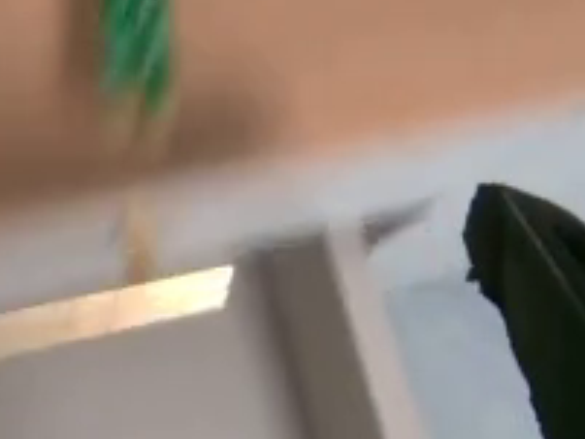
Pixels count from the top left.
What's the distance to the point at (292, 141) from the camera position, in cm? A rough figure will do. Roughly 22cm from the viewpoint.
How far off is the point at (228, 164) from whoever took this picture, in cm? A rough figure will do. I'd say 22cm.
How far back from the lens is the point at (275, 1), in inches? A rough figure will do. 9in or so.
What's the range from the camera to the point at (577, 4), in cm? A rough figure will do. About 24cm from the camera.
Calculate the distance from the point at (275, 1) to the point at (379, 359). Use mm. Looks like 278mm.
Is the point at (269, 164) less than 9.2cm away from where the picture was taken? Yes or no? no
